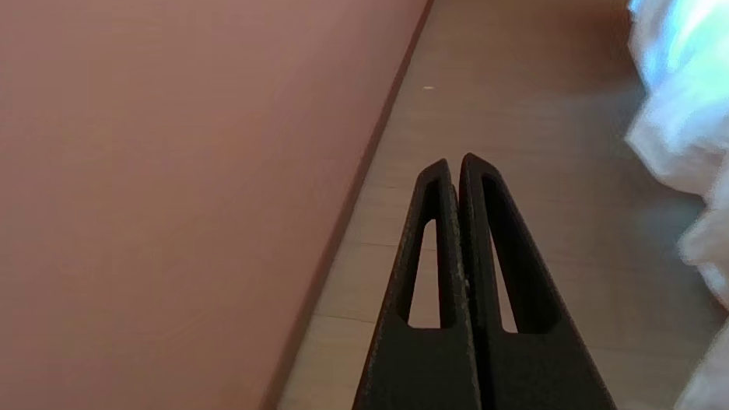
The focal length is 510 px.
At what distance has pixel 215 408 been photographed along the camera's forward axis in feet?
2.167

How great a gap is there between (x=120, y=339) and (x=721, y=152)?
64.6cm

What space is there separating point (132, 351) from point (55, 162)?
19.8 centimetres

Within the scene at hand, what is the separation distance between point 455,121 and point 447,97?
0.150m

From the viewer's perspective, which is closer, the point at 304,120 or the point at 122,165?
the point at 122,165

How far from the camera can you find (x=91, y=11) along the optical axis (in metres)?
0.409

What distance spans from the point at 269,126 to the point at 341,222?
1.387ft

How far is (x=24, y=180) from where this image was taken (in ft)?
1.207

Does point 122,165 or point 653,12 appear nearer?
point 122,165

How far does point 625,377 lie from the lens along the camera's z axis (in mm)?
811

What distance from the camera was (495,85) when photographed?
1.649 m

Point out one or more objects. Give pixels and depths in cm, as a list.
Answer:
- wall [147, 145]: 49.0 cm
- floor [535, 105]: 153.1 cm

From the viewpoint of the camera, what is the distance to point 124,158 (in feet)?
1.513

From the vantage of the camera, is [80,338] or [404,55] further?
[404,55]

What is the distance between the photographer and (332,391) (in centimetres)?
85.3

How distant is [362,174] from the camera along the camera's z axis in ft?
4.233

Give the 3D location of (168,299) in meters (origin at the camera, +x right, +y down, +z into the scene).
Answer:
(-0.199, 0.097, 0.544)

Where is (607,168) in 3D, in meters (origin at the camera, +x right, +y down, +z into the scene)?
(0.626, -0.094, 1.255)
